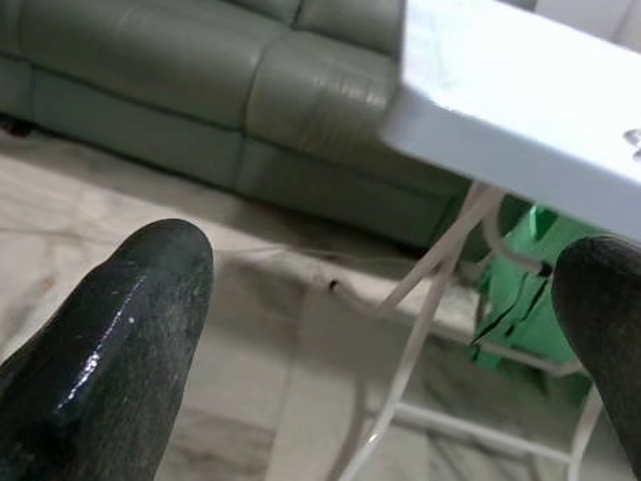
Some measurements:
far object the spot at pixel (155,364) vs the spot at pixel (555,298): The spot at pixel (555,298)
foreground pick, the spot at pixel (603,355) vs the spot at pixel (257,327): The spot at pixel (603,355)
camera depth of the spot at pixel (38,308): 98cm
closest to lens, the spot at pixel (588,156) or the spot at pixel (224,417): The spot at pixel (588,156)
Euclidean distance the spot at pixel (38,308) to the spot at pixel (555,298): 103cm
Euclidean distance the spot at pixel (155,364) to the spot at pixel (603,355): 7cm
